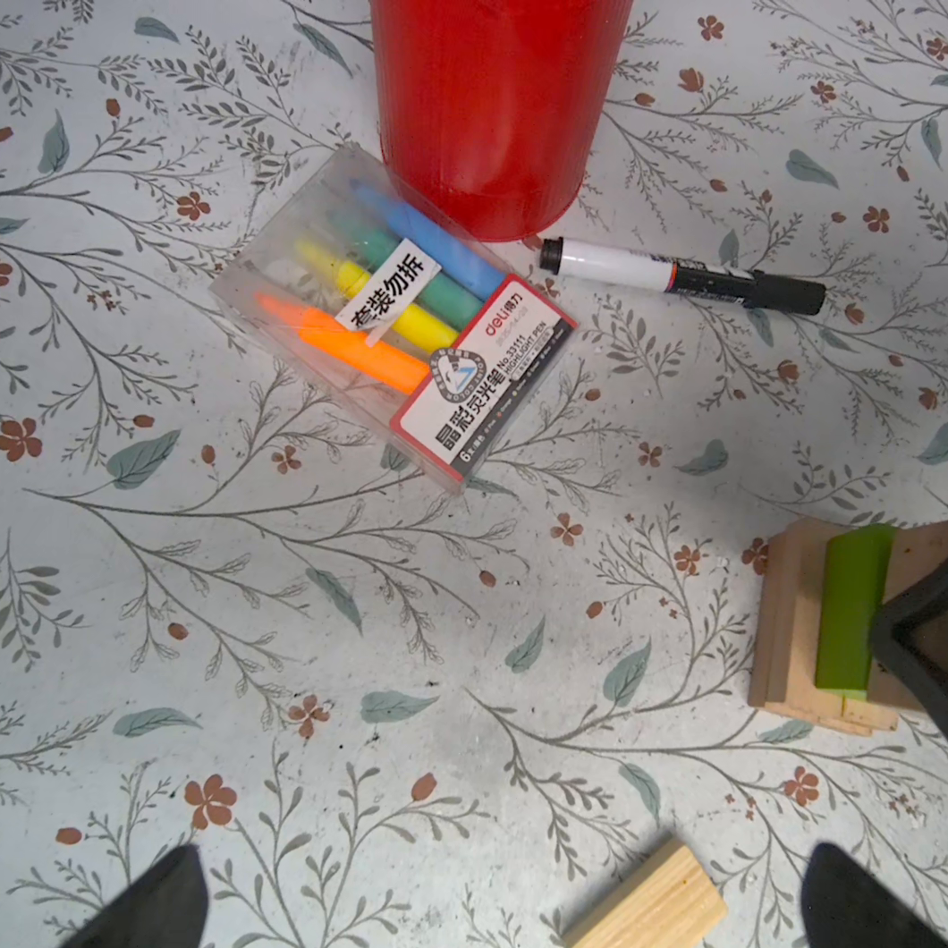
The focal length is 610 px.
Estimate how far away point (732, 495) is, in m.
0.291
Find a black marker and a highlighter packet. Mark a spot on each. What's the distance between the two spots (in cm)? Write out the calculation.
Black marker: pixel (570, 258), depth ~ 29.2 cm
Highlighter packet: pixel (361, 288), depth ~ 27.0 cm
Difference across the image ~ 9.8 cm
Depth difference = 29.2 - 27.0 = 2.2 cm
Straight-line distance = sqrt(difference across the image**2 + depth difference**2) = sqrt(9.8**2 + 2.2**2) = 10.0 cm
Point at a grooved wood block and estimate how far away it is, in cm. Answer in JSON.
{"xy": [647, 926], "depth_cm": 23.4}
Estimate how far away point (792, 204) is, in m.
0.333
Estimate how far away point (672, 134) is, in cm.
33.3
